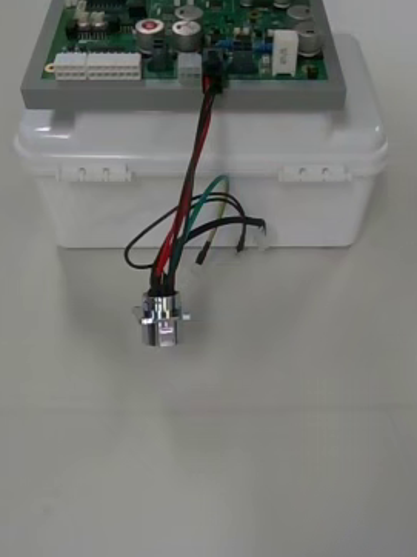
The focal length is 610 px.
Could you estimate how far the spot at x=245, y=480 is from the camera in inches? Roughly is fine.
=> approx. 14 inches
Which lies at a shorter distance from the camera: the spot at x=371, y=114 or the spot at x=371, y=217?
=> the spot at x=371, y=114
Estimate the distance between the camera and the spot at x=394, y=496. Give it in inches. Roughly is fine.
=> approx. 14 inches
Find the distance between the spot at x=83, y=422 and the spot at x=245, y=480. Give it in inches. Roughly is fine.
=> approx. 4 inches
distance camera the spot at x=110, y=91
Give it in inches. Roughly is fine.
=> approx. 14 inches
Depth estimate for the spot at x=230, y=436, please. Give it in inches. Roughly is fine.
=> approx. 15 inches
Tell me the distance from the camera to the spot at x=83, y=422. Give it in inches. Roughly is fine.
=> approx. 15 inches
